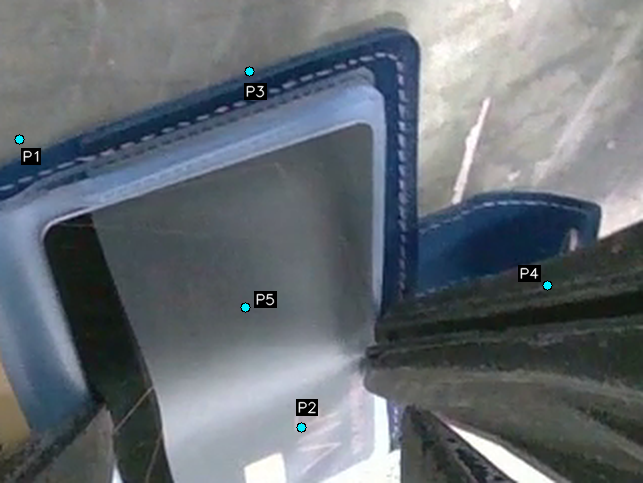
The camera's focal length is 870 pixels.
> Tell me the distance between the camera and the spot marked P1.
4.6 in
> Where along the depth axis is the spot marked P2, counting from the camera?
7.0 in
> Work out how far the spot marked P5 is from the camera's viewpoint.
5.9 in
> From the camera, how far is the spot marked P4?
5.7 in
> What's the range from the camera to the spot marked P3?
5.2 in
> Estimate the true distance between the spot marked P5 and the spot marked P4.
2.0 in
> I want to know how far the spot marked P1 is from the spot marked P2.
3.4 in
